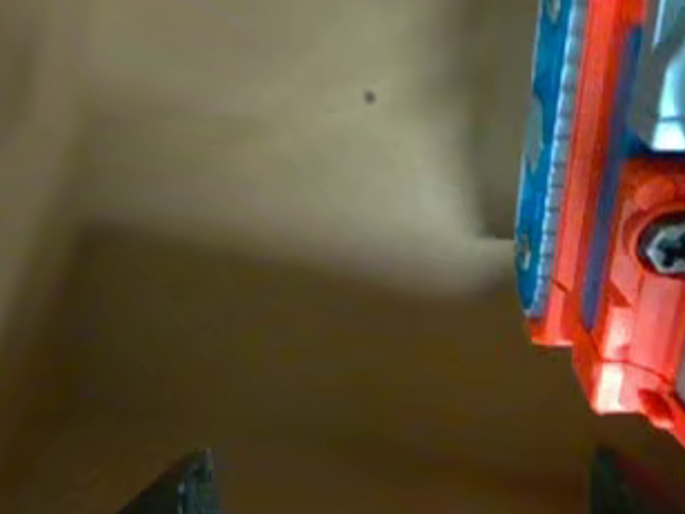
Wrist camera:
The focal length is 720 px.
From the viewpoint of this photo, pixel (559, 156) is 12.8 centimetres away.
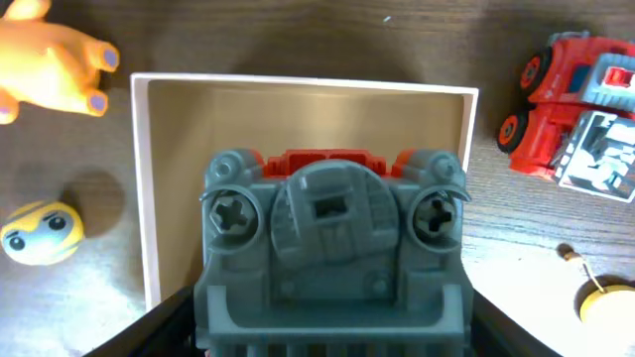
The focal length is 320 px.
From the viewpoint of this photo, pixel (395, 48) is 25.4 centimetres away.
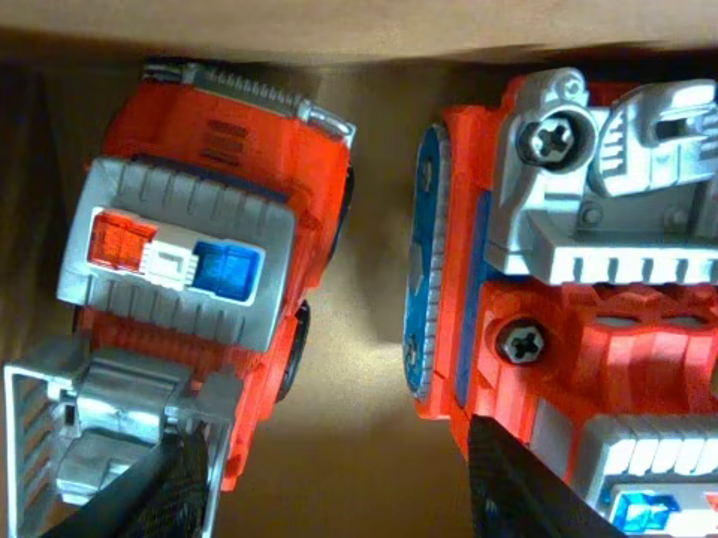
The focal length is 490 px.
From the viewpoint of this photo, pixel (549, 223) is 10.1 centimetres away.
